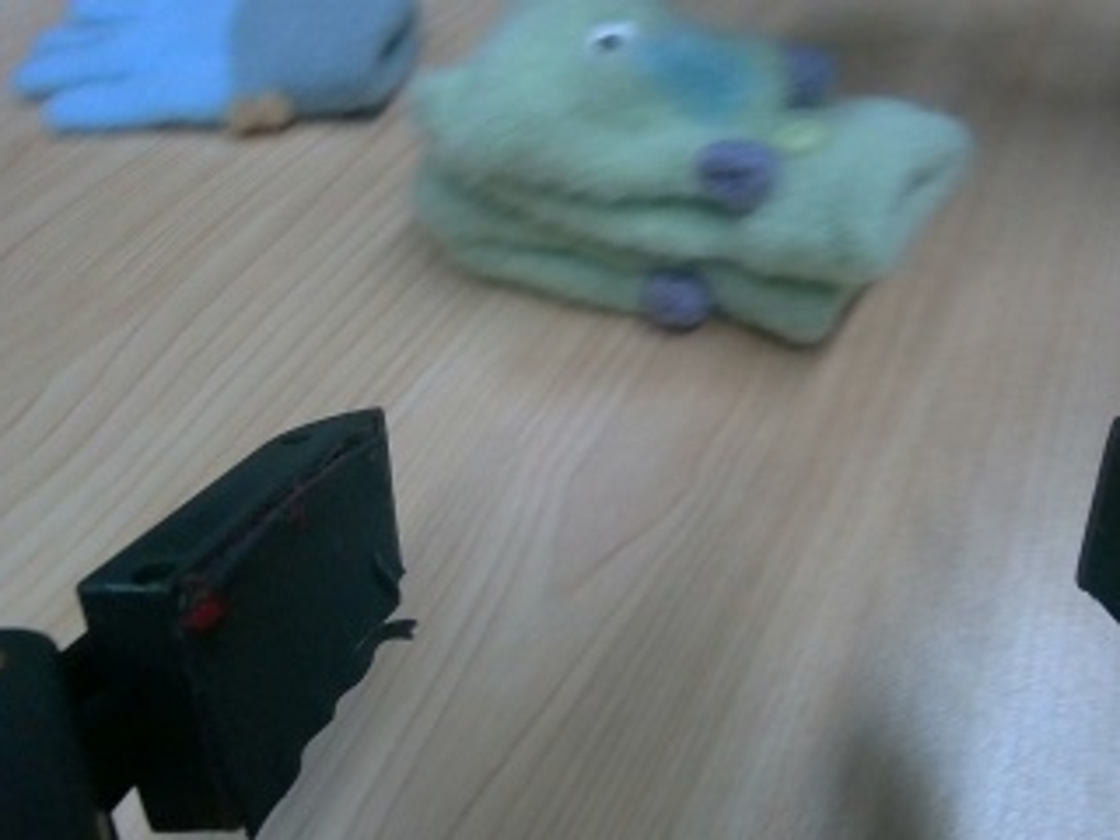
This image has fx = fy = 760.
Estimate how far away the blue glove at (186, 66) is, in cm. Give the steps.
Real span: about 12.8 cm
Edge pixels: (22, 66), (414, 66)
Apparent span = 414 - 22 = 392 px
Distance from the camera = focal length * real span / apparent span = 760 * 12.8 / 392 = 24.8 cm
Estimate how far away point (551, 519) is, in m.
0.148
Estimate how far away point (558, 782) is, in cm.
11.9
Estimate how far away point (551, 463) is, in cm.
15.6
